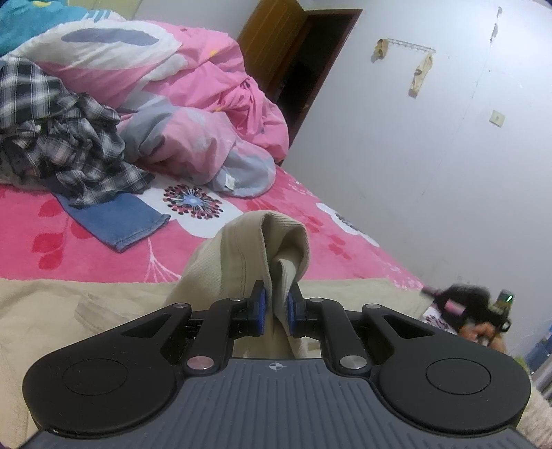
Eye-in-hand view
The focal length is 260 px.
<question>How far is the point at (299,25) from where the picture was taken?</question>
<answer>2172 millimeters</answer>
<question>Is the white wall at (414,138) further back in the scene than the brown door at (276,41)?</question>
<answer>no</answer>
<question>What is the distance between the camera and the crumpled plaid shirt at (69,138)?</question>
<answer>292 millimeters</answer>
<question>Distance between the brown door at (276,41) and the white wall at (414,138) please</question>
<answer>1764 millimeters</answer>
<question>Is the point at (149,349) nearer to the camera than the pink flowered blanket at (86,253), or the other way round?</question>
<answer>the point at (149,349)</answer>
